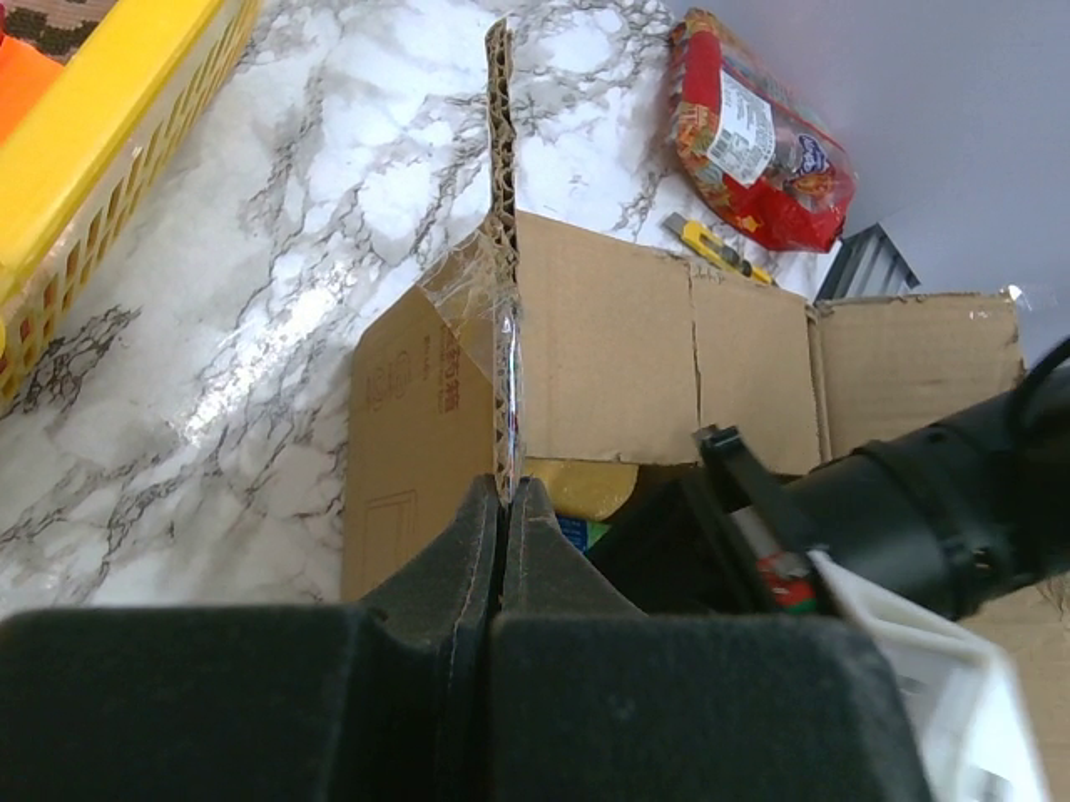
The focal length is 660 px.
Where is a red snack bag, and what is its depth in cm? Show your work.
Position in the image: (759, 157)
Edge pixels: (670, 69), (837, 236)
Apparent size = √((837 - 670)² + (236 - 69)²) = 236 px
Actual size ≈ 21.2 cm
Depth = focal length × actual size / apparent size = 660 × 21.2 / 236 = 59.3 cm
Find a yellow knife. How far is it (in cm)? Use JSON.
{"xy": [692, 233], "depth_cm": 56.6}
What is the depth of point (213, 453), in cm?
34.1
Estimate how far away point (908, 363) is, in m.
0.296
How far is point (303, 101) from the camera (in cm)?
40.6
